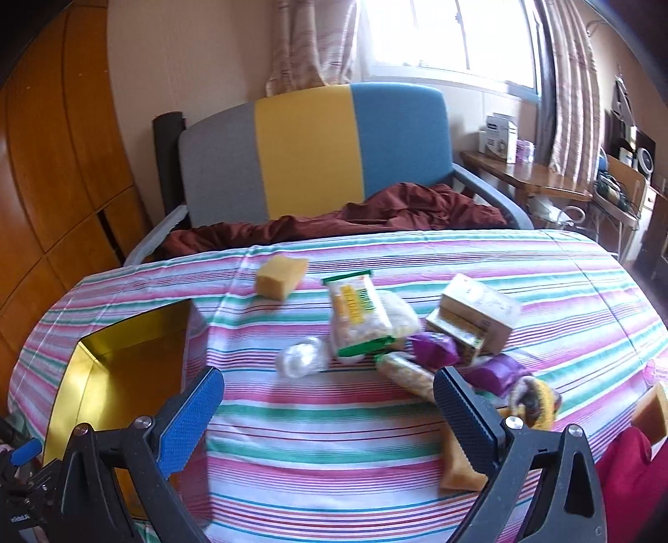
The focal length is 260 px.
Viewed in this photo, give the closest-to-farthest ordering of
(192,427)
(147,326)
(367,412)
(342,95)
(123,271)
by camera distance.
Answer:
1. (192,427)
2. (367,412)
3. (147,326)
4. (123,271)
5. (342,95)

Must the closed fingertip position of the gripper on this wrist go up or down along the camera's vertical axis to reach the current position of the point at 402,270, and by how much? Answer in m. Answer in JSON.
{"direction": "up", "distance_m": 0.070}

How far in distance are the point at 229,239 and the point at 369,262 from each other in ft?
1.17

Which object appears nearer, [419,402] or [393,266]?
[419,402]

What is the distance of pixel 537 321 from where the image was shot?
0.27 metres

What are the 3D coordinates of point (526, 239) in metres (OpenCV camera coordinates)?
(0.427, -0.112, 0.425)

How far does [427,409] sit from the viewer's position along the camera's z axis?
0.721ft

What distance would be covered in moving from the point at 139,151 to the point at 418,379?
5.387 ft

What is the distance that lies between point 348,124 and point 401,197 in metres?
0.43

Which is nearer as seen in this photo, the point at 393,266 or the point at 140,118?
the point at 393,266

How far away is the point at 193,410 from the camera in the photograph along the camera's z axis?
79mm

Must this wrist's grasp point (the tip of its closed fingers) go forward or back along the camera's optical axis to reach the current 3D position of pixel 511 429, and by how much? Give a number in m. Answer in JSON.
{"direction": "back", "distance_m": 0.072}

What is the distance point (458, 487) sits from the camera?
14.7 cm

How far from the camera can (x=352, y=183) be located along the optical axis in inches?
35.48

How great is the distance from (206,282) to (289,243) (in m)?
0.18

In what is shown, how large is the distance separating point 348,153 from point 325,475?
94.4 cm

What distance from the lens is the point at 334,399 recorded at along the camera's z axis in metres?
0.24

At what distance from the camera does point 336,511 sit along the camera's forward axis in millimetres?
154

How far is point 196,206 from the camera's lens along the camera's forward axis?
3.173 feet

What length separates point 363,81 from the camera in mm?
888

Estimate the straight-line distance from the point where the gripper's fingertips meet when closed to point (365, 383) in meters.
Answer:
0.14

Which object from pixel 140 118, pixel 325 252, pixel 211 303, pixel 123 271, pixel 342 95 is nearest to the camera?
pixel 211 303

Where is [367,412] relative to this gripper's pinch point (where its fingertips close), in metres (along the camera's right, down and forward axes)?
(0.037, 0.081, 0.098)

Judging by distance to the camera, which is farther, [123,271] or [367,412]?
[123,271]

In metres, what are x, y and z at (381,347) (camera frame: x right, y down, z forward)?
(0.051, 0.053, 0.239)

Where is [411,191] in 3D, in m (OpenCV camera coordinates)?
(0.212, -0.257, 0.603)

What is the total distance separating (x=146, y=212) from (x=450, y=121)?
1.78m
